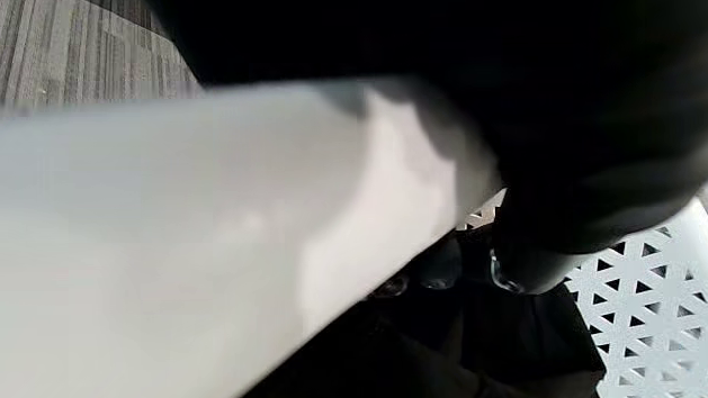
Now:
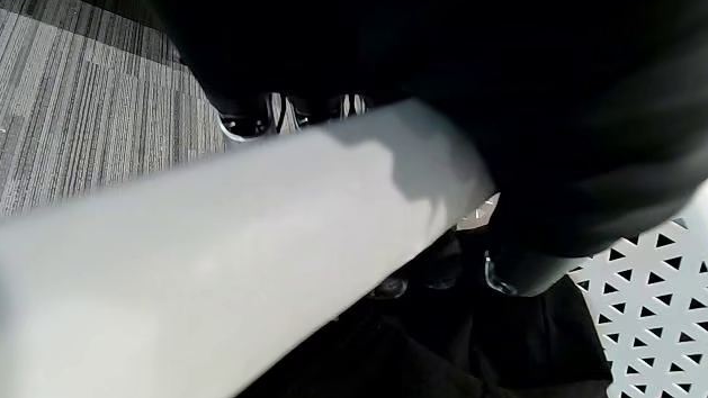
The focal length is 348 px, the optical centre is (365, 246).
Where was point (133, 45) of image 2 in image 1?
[143, 19]
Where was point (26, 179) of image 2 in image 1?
hidden
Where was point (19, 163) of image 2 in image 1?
hidden
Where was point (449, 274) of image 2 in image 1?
on the gripper
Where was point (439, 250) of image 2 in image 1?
on the gripper
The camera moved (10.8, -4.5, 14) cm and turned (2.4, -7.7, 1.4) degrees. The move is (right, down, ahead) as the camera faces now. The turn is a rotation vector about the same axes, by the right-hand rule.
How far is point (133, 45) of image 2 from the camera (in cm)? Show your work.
Match in image 1: (143, 19)
Lens distortion: small
Without the rotation = (143, 19) rotated by (-2.4, 7.7, -1.4) degrees = (204, 59)
Disparity in x = 204 - 133 = 71 px
Pixels from centre = 204 - 365 = -161 px
Depth = (focal length * move right - pixels from centre * move ahead) / disparity = (348 * 10.8 - (-161) * 14) / 71 = (3758.4 - (-2254)) / 71 = 6012.4 / 71 = 84.7 cm
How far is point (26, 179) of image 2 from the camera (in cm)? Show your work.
Match in image 1: hidden, so can't triangulate
Estimated depth: about 58.9 cm
